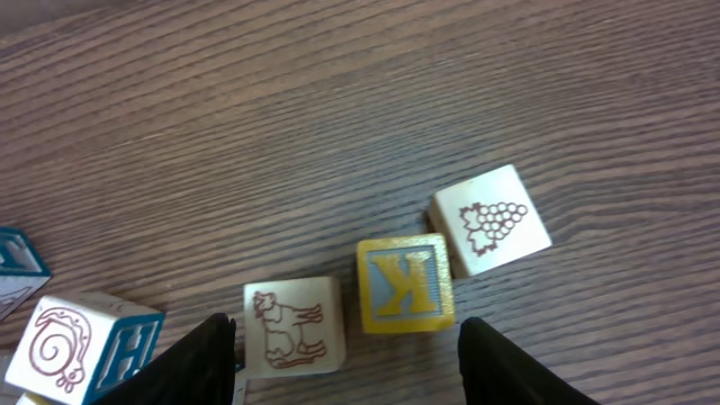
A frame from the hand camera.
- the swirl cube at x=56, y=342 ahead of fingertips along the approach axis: 2 cm
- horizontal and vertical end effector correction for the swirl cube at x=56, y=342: 10 cm to the left; 2 cm down
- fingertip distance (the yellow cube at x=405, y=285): 3 cm
